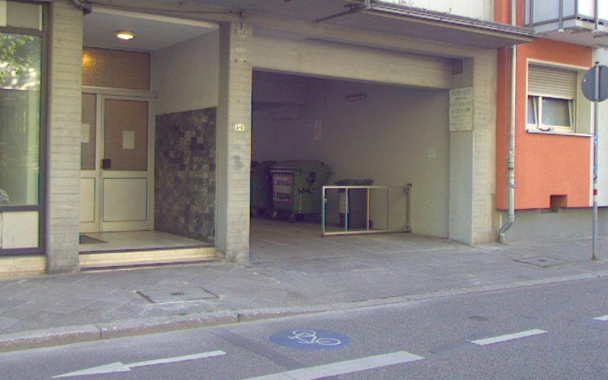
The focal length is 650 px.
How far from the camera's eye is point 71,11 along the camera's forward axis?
7.85 m

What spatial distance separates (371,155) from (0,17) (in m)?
9.07

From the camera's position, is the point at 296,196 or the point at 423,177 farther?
the point at 296,196

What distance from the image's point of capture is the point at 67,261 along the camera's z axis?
801 cm

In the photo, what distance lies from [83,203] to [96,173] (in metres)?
0.52

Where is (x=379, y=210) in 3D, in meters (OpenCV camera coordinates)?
(1.61, 0.43, 14.70)

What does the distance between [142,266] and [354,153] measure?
7814 mm

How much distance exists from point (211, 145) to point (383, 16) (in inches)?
130

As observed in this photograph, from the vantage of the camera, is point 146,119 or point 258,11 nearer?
point 258,11

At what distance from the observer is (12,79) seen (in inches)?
346

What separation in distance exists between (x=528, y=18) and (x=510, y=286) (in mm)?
5964

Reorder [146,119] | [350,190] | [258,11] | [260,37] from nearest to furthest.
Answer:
[258,11] → [260,37] → [146,119] → [350,190]

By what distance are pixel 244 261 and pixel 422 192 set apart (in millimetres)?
5513

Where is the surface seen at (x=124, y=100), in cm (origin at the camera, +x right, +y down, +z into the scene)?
(-347, -165, 1223)

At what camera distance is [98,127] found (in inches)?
420

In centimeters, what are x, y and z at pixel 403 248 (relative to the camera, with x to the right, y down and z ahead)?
(164, 93, 1129)

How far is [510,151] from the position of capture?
13.0 m

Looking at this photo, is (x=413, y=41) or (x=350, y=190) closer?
(x=413, y=41)

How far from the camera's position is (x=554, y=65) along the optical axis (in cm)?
1424

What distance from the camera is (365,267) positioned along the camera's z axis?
9.46m

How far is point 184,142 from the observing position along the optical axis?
10423mm

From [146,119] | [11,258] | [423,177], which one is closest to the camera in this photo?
[11,258]

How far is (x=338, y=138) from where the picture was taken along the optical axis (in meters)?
15.7
